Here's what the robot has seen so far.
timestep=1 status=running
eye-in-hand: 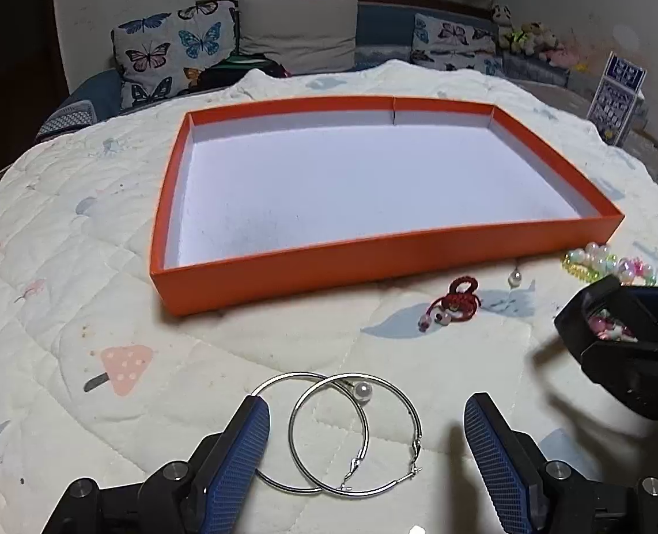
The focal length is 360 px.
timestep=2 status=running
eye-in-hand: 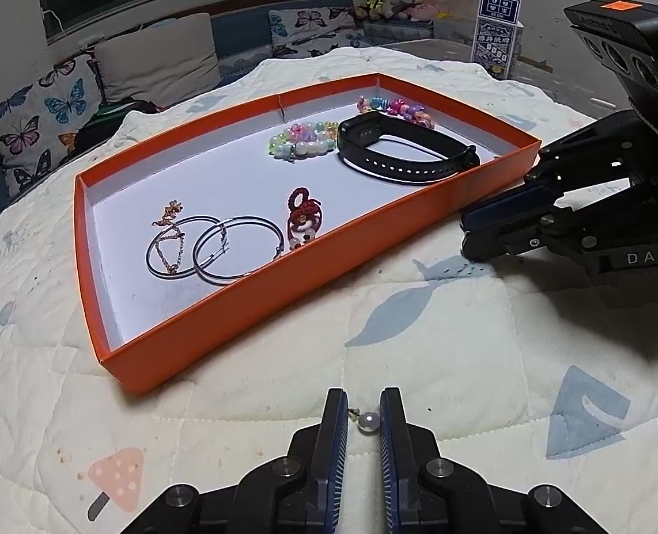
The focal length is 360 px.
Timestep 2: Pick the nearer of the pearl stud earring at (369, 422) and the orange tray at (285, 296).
The pearl stud earring
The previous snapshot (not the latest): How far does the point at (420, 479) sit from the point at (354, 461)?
About 0.026 metres
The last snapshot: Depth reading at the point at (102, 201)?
About 0.234 metres
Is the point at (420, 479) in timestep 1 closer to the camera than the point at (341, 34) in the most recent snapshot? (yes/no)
Yes
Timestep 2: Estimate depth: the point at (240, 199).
About 0.218 metres
